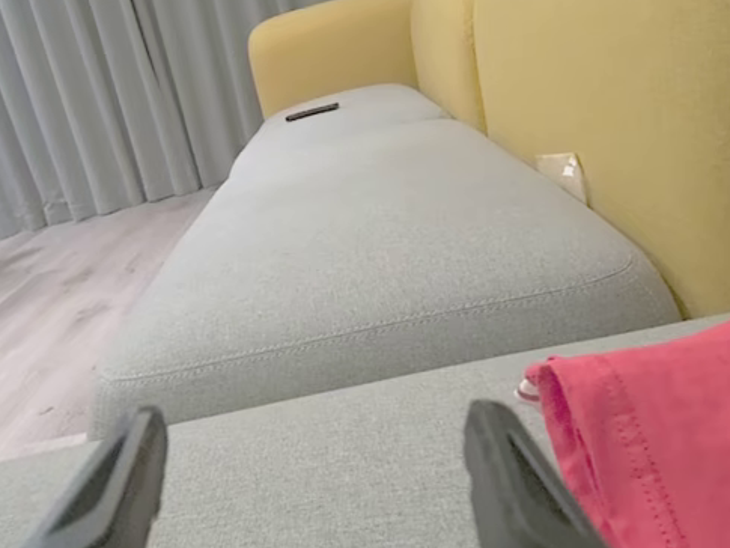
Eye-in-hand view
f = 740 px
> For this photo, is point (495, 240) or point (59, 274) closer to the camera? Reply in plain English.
Should be point (495, 240).
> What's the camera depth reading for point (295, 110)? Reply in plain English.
I'd say 2.40 meters.
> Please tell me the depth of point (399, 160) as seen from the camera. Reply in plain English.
Around 1.18 meters.
